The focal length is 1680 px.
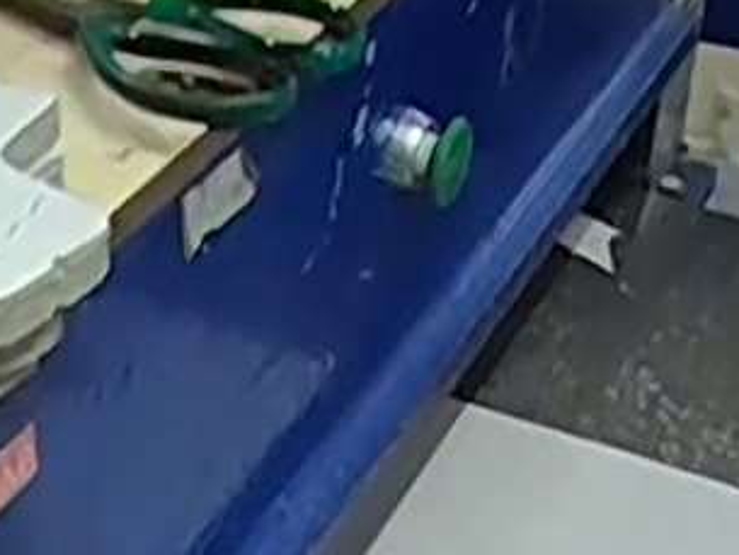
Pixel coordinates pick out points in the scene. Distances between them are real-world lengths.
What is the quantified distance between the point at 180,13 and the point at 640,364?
0.480 m

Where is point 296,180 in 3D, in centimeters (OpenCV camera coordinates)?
(-2.7, -3.6, 62.6)

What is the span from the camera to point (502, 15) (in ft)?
2.609

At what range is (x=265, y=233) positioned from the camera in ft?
2.023

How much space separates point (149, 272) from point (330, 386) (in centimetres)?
21.2

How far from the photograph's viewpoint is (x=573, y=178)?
961 mm

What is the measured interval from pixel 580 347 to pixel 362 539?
1.055ft

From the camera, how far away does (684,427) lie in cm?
96.9

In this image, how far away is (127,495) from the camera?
56.6 centimetres

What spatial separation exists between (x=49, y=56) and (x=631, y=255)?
0.581 metres

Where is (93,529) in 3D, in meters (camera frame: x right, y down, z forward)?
(-0.091, 0.083, 0.548)

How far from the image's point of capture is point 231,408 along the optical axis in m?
0.641

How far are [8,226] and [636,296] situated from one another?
2.244 feet

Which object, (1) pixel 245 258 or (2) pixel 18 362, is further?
(1) pixel 245 258

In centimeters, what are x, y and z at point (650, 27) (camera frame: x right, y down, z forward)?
(17.9, -15.8, 108.3)

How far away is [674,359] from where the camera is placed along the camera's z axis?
1.026m

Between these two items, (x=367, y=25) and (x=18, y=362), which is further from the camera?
(x=367, y=25)

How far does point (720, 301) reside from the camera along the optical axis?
41.82 inches

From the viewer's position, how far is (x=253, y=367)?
2.134 ft

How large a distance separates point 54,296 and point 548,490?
0.499 meters
